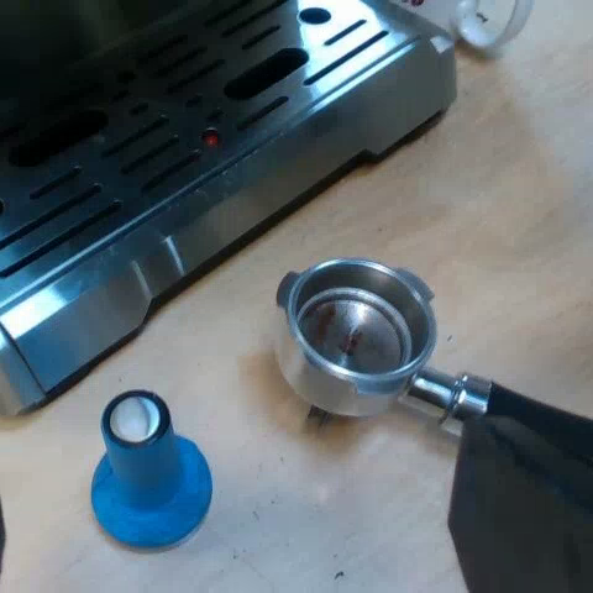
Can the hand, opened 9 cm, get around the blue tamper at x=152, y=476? yes
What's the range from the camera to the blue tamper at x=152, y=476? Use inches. Roughly 11 in.
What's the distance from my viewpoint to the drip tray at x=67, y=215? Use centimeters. Depth: 34 cm.
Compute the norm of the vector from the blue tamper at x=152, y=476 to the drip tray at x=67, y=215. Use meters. Somewhere around 0.13 m.
